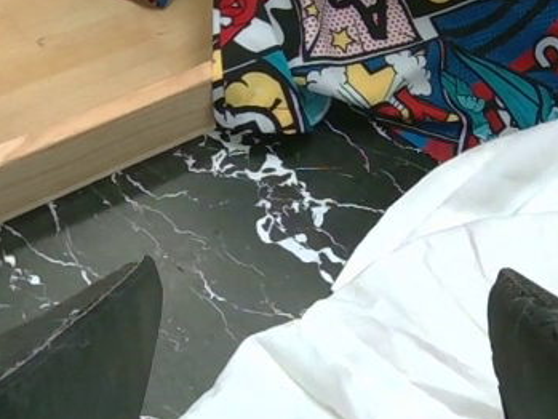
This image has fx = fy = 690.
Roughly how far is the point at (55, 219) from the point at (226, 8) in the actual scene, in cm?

~18.5 centimetres

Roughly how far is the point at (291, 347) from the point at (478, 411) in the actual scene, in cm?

~10.2 centimetres

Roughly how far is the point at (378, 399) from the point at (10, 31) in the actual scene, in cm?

~39.9 centimetres

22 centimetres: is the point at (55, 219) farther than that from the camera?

yes

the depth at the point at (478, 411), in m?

~0.346 metres

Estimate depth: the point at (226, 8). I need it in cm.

~48.8 centimetres

